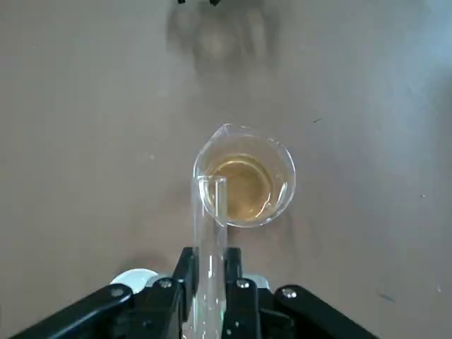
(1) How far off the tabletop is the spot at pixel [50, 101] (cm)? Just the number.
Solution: 0.0
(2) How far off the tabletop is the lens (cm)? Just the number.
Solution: 30.2
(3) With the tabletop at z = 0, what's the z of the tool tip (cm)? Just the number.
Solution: 13.9
